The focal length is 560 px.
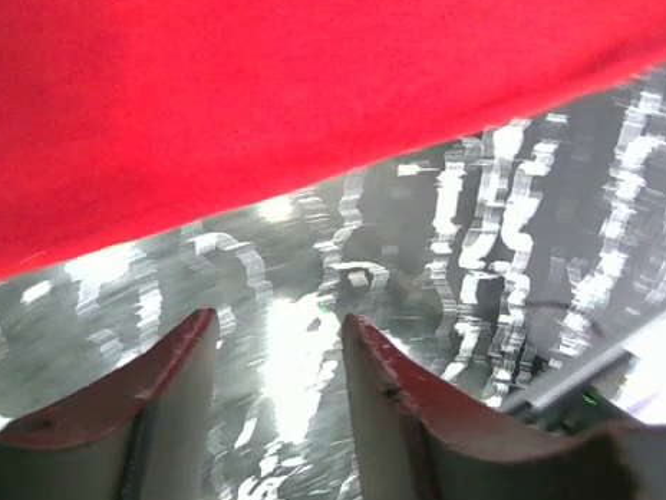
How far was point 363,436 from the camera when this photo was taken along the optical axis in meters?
0.108

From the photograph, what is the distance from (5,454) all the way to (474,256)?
0.357 metres

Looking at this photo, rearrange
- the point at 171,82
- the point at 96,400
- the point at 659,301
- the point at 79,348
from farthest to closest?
1. the point at 659,301
2. the point at 79,348
3. the point at 171,82
4. the point at 96,400

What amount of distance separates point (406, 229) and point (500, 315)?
155mm

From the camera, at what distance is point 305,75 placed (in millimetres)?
234

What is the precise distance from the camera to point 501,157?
34.6 centimetres

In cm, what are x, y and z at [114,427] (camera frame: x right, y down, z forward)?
(-2.7, 2.2, 6.8)

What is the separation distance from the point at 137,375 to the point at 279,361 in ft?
0.707

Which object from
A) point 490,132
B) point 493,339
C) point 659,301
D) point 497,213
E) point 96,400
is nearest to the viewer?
point 96,400

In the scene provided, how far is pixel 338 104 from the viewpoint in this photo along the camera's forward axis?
9.86 inches

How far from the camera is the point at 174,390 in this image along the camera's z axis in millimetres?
88

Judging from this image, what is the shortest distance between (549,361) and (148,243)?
0.428 meters

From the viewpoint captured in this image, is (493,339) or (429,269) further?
(493,339)

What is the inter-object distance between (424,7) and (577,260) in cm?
29.6

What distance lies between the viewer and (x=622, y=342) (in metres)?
0.625

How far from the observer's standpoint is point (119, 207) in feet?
0.681

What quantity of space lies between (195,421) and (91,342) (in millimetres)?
137

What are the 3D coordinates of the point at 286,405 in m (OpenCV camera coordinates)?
(-0.027, 0.091, 0.324)

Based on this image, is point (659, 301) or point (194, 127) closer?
point (194, 127)

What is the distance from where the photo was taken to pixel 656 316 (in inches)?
25.82

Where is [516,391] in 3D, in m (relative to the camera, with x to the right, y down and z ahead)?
(0.164, 0.128, 0.519)

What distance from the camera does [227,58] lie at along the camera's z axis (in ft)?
0.687

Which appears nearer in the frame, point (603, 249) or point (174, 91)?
point (174, 91)
